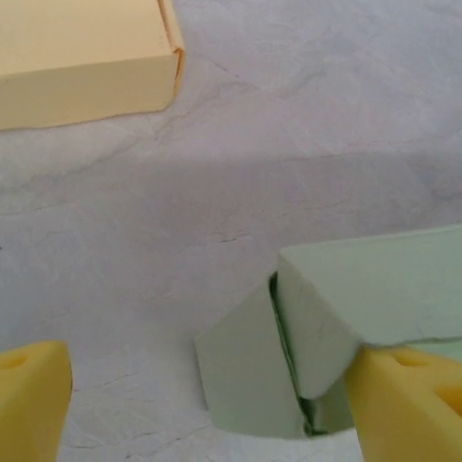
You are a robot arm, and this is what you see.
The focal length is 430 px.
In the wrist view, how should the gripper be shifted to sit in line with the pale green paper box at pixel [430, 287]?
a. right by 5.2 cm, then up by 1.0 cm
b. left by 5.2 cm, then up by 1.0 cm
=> a
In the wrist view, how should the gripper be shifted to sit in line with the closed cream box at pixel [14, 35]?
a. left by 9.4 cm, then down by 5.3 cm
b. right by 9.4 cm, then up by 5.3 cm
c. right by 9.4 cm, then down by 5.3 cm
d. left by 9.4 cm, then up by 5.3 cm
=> d
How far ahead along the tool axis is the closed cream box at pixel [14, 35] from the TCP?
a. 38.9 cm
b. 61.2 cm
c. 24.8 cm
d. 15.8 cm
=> d
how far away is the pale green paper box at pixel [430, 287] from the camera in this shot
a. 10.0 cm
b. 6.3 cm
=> a
